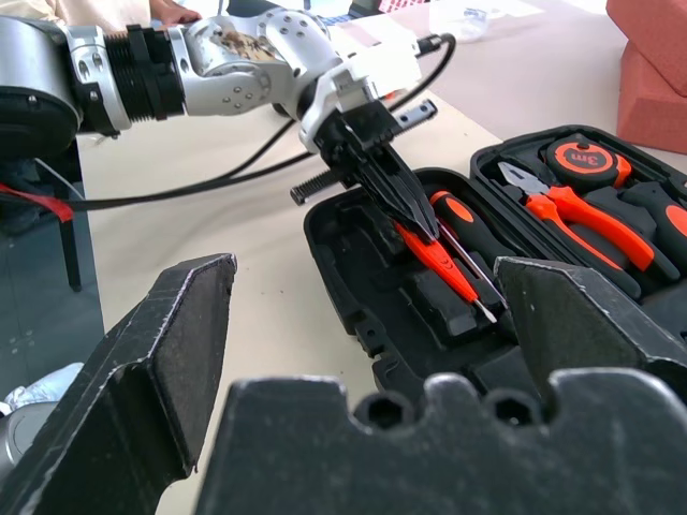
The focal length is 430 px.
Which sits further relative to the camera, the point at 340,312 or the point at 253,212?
the point at 253,212

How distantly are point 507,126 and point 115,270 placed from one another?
1.302 ft

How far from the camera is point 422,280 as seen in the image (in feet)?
0.89

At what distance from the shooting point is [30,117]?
0.797 ft

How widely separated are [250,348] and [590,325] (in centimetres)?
22.9

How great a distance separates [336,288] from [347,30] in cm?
54.4

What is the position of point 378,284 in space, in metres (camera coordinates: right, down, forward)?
(0.028, 0.019, 0.291)

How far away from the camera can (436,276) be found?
0.27 meters

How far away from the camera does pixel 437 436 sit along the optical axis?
47 millimetres

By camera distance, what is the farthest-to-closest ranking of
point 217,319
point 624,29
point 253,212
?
point 624,29, point 253,212, point 217,319

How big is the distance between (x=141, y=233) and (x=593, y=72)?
55.5cm

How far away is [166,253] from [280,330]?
0.12m

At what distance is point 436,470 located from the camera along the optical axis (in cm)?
4.4

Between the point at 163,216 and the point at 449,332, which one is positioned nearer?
the point at 449,332

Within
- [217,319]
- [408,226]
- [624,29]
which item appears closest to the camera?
[217,319]

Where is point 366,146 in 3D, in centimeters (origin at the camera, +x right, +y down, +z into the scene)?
(1.9, -7.1, 27.4)

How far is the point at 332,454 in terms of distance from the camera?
46mm

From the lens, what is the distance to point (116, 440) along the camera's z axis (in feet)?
0.19

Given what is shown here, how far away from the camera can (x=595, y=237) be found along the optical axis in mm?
296

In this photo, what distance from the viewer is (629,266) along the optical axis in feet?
0.93

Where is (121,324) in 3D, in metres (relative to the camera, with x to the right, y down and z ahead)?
(-0.033, 0.010, 0.065)

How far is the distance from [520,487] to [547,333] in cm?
4.5
